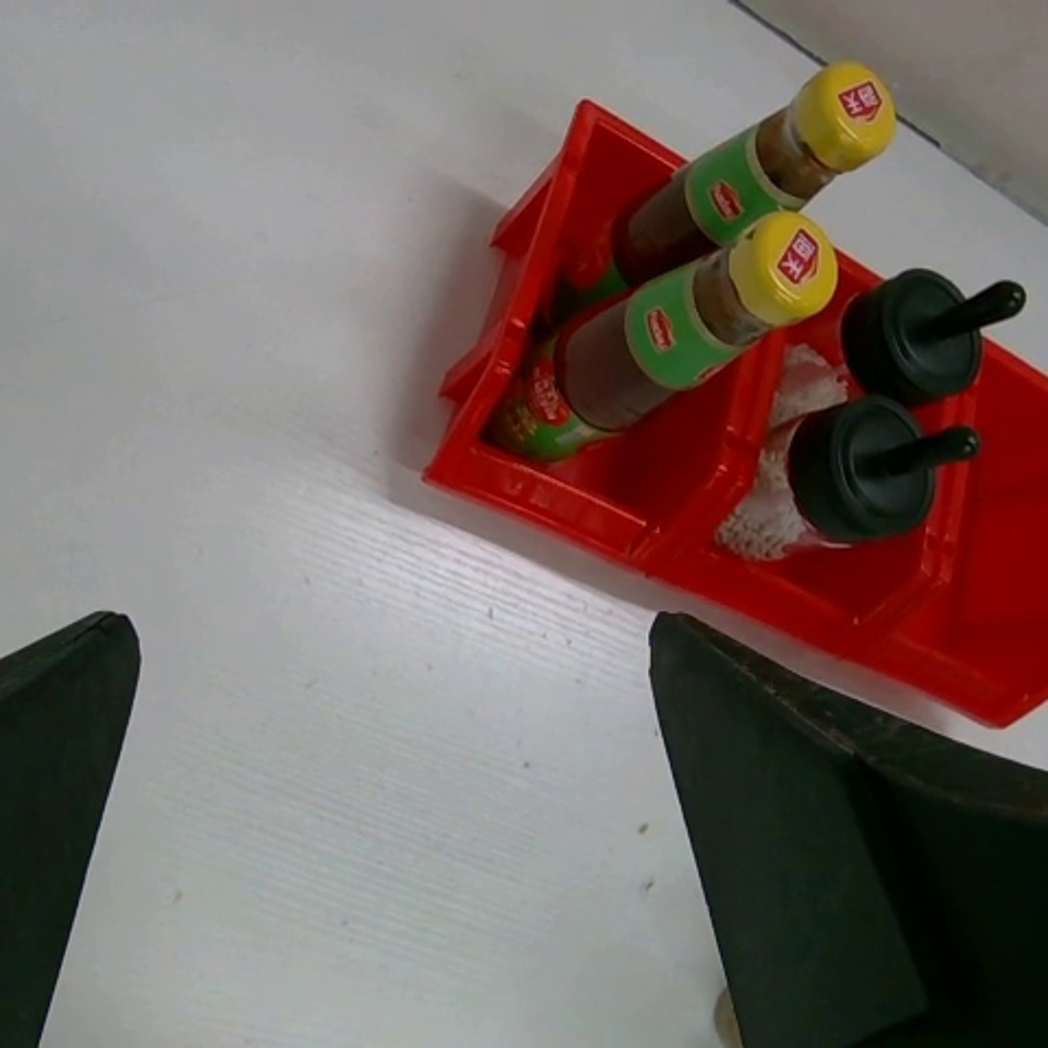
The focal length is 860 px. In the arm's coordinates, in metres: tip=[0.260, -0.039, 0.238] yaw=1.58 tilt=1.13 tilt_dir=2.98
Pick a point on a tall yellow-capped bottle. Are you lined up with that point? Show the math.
Tall yellow-capped bottle: at (780, 162)
Spot straight below the gripper: (229, 681)
Gap right in the image ≈ 0.160 m
Gap up in the image ≈ 0.172 m
Image right, in the arm's axes = (cos(yaw), sin(yaw)) = (cos(1.58), sin(1.58)) = (-0.009, 1.000)
Image up, in the arm's axes = (-sin(yaw), cos(yaw)) = (-1.000, -0.009)
Move = gap right · image right + gap up · image up = 0.160 · (-0.009, 1.000) + 0.172 · (-1.000, -0.009) = (-0.173, 0.158) m
Goal = tip + move = (0.260, -0.039) + (-0.173, 0.158) = (0.087, 0.119) m
Distance to move = √((-0.173)² + 0.158²) = 0.234 m
Lined up (within 0.02 m)? 0.234 ≥ 0.02, so no
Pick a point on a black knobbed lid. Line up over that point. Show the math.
Black knobbed lid: at (863, 459)
Spot straight below the gripper: (229, 681)
Gap right in the image ≈ 0.246 m
Gap up in the image ≈ 0.090 m
Image right, in the arm's axes = (cos(yaw), sin(yaw)) = (cos(1.58), sin(1.58)) = (-0.009, 1.000)
Image up, in the arm's axes = (-sin(yaw), cos(yaw)) = (-1.000, -0.009)
Move = gap right · image right + gap up · image up = 0.246 · (-0.009, 1.000) + 0.090 · (-1.000, -0.009) = (-0.092, 0.245) m
Goal = tip + move = (0.260, -0.039) + (-0.092, 0.245) = (0.168, 0.206) m
Distance to move = √((-0.092)² + 0.245²) = 0.262 m
Lined up before the move (within 0.02 m)? 0.262 ≥ 0.02, so no
